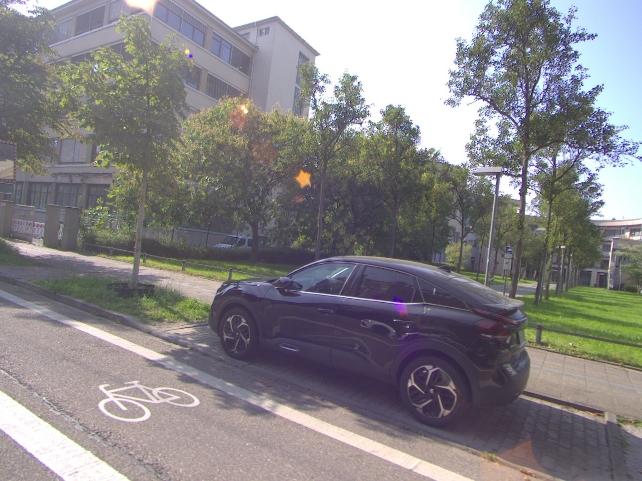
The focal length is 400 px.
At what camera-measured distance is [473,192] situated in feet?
90.0

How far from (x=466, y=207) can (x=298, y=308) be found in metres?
26.7

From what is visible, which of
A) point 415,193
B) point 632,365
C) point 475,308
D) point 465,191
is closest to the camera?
point 475,308

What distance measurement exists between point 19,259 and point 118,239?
507 cm

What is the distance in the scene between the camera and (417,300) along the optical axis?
161 inches

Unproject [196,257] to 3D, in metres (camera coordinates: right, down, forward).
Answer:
(-6.68, 0.89, 21.50)

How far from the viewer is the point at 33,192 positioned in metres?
41.5

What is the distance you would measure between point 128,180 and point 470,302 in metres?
19.3

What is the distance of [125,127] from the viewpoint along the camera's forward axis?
26.4 feet

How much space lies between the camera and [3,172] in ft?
39.4

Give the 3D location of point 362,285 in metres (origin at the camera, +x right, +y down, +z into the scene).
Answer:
(0.49, 0.50, 4.58)

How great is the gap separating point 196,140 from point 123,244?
536cm

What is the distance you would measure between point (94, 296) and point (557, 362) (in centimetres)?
852

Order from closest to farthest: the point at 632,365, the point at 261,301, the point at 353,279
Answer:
the point at 353,279 < the point at 261,301 < the point at 632,365

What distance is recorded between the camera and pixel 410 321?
395 centimetres

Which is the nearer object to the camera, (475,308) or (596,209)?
(475,308)

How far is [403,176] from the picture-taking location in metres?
18.6

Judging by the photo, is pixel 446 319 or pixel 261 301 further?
pixel 261 301

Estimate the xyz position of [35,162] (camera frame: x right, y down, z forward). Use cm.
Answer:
(-1241, -324, 1784)

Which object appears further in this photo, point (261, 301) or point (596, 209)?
point (596, 209)

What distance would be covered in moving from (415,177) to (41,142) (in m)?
16.5

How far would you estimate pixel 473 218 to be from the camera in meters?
28.5

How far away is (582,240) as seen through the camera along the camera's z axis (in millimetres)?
29111
